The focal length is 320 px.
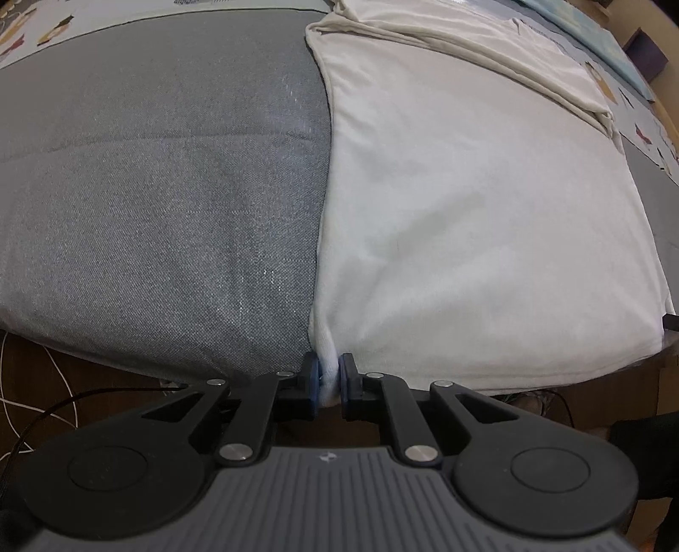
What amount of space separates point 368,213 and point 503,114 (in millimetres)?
211

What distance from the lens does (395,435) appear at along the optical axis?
0.219 ft

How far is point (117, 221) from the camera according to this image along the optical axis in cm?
16.3

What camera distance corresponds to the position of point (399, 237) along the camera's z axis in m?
0.189

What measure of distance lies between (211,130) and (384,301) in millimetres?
164

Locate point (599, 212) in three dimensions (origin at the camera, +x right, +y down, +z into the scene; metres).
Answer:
(0.290, -0.080, 0.246)

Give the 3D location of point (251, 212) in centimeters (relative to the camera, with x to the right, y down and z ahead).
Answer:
(-4.8, -4.3, 17.9)

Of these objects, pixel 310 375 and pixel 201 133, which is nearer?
pixel 310 375

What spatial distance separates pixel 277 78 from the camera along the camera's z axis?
21.4 cm

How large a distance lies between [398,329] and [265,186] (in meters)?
0.116

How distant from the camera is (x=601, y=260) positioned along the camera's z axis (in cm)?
22.8

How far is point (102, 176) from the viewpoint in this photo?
0.552 feet

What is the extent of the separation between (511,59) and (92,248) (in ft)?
1.541

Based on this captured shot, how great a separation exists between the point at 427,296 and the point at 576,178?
0.253m

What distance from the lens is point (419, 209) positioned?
7.77 inches

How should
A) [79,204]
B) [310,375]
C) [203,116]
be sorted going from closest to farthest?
[310,375] → [79,204] → [203,116]

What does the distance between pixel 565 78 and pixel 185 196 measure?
0.578 m

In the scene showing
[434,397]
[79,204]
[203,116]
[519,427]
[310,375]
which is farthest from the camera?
[203,116]

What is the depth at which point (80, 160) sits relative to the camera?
0.551ft

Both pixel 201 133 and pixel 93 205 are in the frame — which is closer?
pixel 93 205

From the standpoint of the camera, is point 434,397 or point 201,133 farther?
point 201,133

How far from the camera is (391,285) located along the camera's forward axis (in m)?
0.179

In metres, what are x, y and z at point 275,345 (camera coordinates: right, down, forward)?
(-0.030, 0.031, 0.161)
